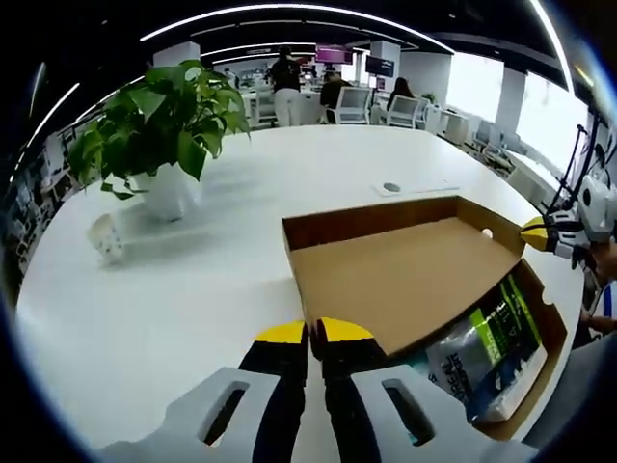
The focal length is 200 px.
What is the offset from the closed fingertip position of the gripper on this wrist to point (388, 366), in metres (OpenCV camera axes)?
(0.030, 0.001, -0.063)

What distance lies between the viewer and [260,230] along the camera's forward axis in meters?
0.334

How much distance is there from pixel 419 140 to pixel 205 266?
95.8cm

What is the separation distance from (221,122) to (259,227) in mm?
213

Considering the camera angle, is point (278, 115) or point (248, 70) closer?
point (278, 115)

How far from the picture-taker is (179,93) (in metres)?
0.197

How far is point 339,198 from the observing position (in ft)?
1.334

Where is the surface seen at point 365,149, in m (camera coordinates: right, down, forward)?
(0.168, -0.267, 0.628)

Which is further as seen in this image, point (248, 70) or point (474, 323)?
point (248, 70)

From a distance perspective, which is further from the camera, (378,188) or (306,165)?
(306,165)

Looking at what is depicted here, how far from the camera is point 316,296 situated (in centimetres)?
17.0

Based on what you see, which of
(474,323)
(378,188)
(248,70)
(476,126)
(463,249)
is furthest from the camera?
(248,70)

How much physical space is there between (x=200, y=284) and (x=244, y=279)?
68mm

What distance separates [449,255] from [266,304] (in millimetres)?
229

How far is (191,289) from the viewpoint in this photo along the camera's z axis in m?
0.240

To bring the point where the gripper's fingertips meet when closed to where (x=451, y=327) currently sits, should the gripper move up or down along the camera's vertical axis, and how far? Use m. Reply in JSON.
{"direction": "down", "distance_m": 0.042}

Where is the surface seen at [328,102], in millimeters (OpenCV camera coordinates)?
(168, -1632, 2272)

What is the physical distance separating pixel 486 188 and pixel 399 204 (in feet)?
1.770

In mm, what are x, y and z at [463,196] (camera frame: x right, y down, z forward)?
(401, -90, 443)

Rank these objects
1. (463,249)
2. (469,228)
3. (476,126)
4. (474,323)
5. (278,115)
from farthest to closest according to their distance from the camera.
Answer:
(476,126) → (278,115) → (469,228) → (463,249) → (474,323)

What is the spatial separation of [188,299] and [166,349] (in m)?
0.081

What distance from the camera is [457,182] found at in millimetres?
500

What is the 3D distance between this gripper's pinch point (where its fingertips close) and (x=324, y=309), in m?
0.037

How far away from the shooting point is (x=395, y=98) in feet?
7.755

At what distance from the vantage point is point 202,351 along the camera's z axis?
180mm

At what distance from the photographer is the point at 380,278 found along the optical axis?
0.604 ft

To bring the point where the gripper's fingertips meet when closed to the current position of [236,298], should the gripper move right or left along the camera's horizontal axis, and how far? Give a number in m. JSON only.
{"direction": "left", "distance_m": 0.098}
